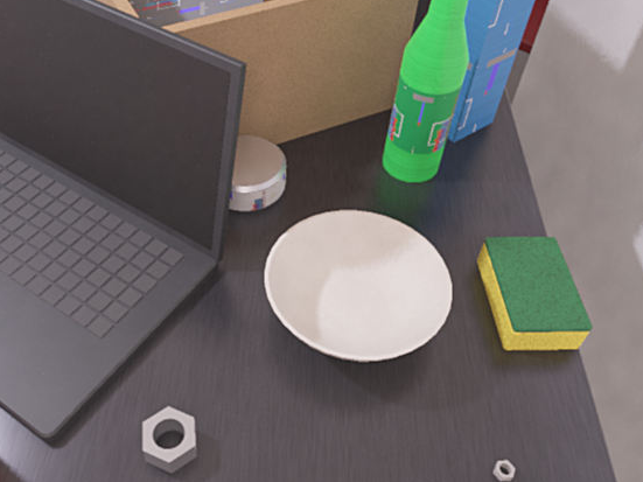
(1) Camera distance of the surface at (170,8)? In centimeters, please.
Solution: 74.7cm
(2) When you look at this picture and think about how far things are from the camera, which would you say is nearer, the laptop @ (56,200) or the surface at (367,111)?
Solution: the laptop @ (56,200)
(3) Find the distance between the can @ (257,174) and the camera. In centimeters, please.
Solution: 66.5cm
(4) Note to self: check how much farther the surface at (354,53) is from the camera than the surface at (130,358). In centimeters, please.
Solution: 16.0cm
(5) What's the straight distance from the laptop @ (56,200) over to the can @ (257,174)? In centimeters, please.
Solution: 20.3cm
(6) Which is more close to camera, the surface at (343,114) or the surface at (225,260)?
Solution: the surface at (225,260)
(7) So how far is the surface at (354,53) from the surface at (170,8)? In centimeters, please.
Solution: 21.8cm
